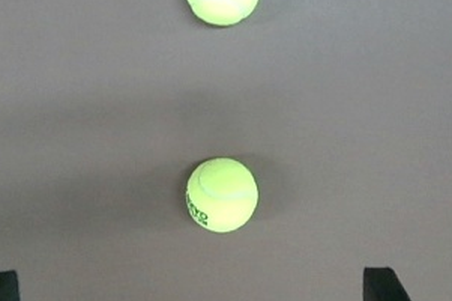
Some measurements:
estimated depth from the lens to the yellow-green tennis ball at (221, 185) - 20.4in
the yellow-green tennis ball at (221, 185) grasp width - 2.5in
